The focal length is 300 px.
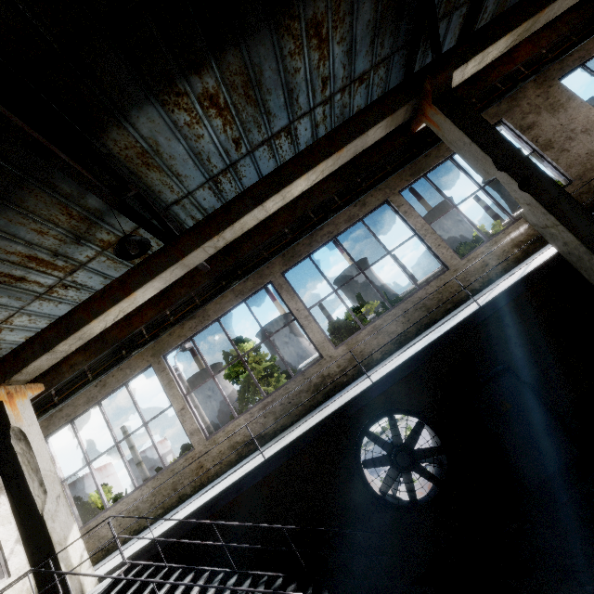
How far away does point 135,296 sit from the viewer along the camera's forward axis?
5625 millimetres

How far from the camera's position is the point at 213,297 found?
8.46m

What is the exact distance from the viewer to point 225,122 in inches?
227

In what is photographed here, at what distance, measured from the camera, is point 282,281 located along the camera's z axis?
27.5 feet

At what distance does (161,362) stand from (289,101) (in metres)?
7.28

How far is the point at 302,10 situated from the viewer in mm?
4910

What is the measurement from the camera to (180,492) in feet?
24.7

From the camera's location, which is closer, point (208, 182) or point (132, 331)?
point (208, 182)

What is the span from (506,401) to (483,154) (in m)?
5.17

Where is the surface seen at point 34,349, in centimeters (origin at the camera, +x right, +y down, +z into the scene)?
(-485, 97, 550)

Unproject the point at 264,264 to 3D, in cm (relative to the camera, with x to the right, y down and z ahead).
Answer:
(-94, -92, 851)

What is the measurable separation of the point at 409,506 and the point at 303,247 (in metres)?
6.84

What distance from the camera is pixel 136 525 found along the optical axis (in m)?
7.48

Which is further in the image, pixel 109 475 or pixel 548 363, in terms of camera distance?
pixel 109 475

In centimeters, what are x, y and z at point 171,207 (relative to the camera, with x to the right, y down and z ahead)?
(-284, -203, 672)

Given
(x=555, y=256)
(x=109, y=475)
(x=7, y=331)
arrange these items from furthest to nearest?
(x=109, y=475), (x=7, y=331), (x=555, y=256)

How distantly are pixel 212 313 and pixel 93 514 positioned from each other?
148ft

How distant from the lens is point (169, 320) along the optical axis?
8.47 m

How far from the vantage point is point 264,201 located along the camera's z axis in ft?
18.2

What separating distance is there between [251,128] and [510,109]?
7746 millimetres

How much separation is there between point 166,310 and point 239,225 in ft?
14.1

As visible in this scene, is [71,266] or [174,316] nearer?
[71,266]

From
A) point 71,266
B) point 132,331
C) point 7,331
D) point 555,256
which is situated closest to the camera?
point 555,256
